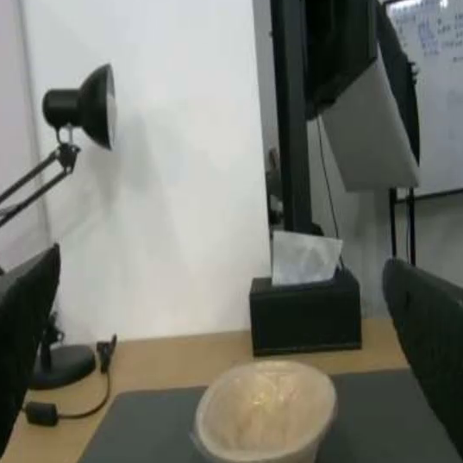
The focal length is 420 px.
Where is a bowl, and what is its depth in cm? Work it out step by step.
Pixel: (265, 429)
Edge pixels: (200, 401), (318, 449)
Size in pixels = √((318 − 200)² + (449 − 401)²) = 127 px
True size ≈ 14.4 cm
Depth = focal length × true size ÷ size in pixels = 420 × 14.4 ÷ 127 = 47.6 cm
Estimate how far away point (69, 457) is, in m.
0.590
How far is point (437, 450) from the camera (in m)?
0.485
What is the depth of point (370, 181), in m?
2.039
